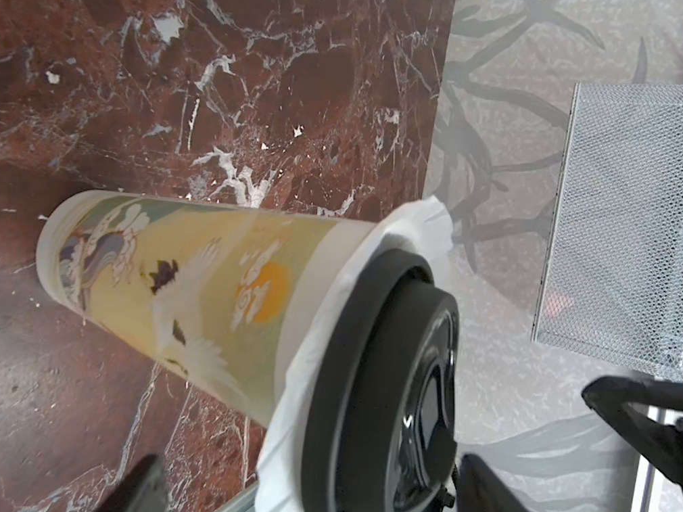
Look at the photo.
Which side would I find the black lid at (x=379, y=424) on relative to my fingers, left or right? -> right
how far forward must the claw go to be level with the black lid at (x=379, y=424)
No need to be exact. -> 2 centimeters
